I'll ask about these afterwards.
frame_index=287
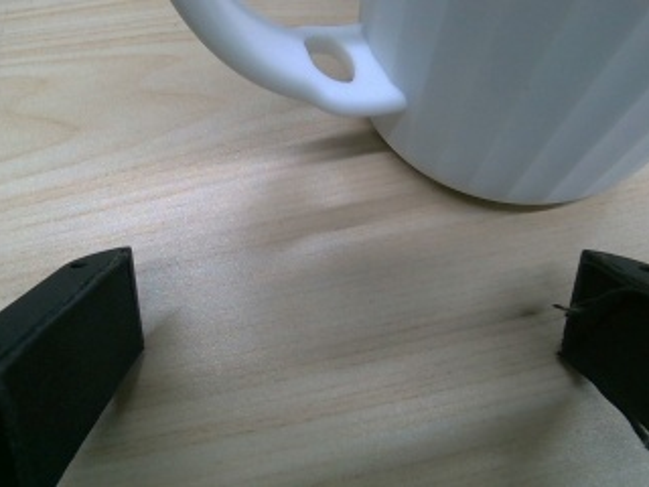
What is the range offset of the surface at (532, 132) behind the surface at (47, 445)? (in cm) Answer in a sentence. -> With the surface at (47, 445) set to zero depth, the surface at (532, 132) sits at 2.5cm.
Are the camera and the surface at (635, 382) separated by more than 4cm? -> yes
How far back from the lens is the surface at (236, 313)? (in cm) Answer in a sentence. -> The surface at (236, 313) has a depth from the camera of 10.1cm.
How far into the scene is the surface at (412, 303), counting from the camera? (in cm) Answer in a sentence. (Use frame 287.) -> The depth at the surface at (412, 303) is 10.3cm.
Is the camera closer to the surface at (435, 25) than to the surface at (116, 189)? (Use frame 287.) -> yes
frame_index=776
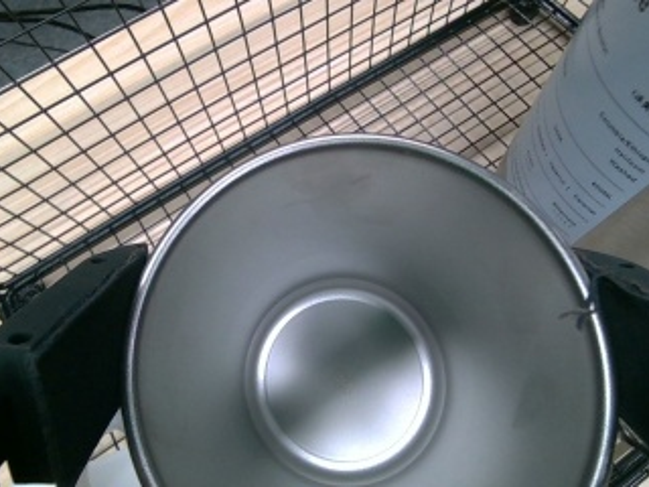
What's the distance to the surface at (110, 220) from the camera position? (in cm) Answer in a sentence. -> Along the camera's viewing axis, the surface at (110, 220) is 20.6cm out.
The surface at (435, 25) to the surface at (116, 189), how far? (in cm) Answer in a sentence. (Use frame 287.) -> Taking depth into account, the surface at (435, 25) and the surface at (116, 189) are 8.7cm apart.
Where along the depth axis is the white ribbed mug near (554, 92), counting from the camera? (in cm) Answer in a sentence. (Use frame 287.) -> The white ribbed mug near (554, 92) appears at a camera distance of 7.5cm.
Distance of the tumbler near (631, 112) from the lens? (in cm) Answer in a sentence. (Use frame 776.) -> The estimated depth of the tumbler near (631, 112) from the camera is 10.5cm.
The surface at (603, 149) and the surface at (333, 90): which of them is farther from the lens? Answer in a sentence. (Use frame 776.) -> Of the surface at (603, 149) and the surface at (333, 90), the more remote from the camera is the surface at (333, 90).
